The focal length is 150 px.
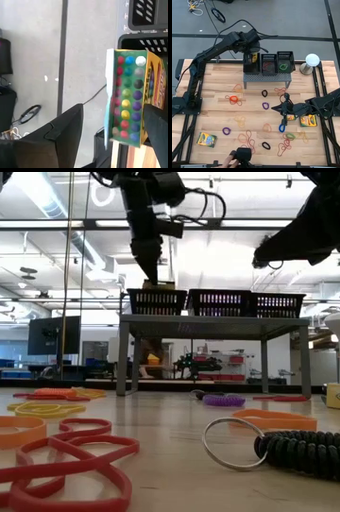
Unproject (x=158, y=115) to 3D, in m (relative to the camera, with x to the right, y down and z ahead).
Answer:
(0.041, 0.017, 0.079)

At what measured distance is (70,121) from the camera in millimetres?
78

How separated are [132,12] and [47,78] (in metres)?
1.604

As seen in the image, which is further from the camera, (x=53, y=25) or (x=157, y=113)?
(x=53, y=25)

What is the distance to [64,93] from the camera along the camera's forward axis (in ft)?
5.099

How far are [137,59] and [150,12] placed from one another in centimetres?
10.7

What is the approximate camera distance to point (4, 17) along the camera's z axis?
212.8cm

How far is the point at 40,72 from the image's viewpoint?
69.23 inches

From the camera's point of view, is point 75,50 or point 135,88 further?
point 75,50

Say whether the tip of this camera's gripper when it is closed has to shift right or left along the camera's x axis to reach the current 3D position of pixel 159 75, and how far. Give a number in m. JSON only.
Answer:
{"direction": "right", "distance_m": 0.051}

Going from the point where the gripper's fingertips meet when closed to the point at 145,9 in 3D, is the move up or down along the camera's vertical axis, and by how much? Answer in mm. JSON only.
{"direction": "up", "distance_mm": 105}

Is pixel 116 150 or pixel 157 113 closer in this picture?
pixel 157 113

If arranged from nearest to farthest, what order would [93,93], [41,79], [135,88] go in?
[135,88]
[93,93]
[41,79]

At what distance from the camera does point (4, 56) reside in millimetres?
2017

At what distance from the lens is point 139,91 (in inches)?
4.09

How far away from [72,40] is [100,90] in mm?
553

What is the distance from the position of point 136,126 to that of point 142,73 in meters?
0.039

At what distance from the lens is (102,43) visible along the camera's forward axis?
1.259m

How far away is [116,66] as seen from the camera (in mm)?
108

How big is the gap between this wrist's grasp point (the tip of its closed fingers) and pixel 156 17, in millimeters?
140

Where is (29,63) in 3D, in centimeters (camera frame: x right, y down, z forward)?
(-63.3, -24.4, 185.9)

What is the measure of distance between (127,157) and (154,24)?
330mm

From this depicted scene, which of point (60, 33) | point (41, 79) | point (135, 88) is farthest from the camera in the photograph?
point (41, 79)

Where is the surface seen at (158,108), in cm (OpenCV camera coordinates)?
(4.5, 1.5, 8.8)

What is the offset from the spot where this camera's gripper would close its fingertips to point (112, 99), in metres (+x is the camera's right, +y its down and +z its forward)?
(-0.001, -0.009, 0.003)

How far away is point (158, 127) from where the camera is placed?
0.079m

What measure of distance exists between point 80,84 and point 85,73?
119 millimetres
